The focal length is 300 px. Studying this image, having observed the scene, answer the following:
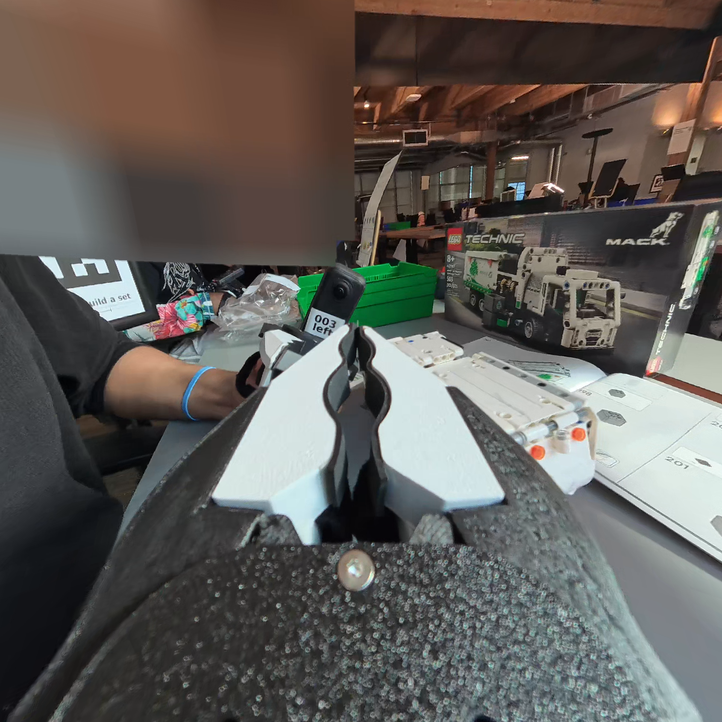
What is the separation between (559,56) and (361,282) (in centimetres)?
587.8

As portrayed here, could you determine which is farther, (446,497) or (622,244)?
(622,244)

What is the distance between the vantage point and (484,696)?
0.124ft

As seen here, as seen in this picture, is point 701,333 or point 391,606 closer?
point 391,606

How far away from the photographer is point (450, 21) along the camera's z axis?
345.7cm

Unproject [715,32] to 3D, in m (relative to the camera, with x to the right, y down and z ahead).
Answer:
(4.760, -4.422, 4.073)

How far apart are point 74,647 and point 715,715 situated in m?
0.237

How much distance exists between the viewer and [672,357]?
1.201ft

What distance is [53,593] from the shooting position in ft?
0.657

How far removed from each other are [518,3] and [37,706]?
5.761m

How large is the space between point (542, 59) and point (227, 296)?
5.511m

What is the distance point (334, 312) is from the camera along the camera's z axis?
0.324 m

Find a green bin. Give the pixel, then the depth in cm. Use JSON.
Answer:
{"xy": [390, 291], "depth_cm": 62.7}

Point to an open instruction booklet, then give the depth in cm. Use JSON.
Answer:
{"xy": [656, 437], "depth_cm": 26.8}

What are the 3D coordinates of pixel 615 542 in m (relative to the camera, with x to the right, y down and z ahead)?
(0.166, 0.118, 0.197)

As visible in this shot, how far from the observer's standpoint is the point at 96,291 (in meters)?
0.555

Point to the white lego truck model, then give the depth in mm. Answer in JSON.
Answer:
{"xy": [508, 390], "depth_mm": 210}

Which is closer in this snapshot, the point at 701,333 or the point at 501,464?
the point at 501,464

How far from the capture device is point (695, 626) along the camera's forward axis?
0.155m

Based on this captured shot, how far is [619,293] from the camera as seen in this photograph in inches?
13.85
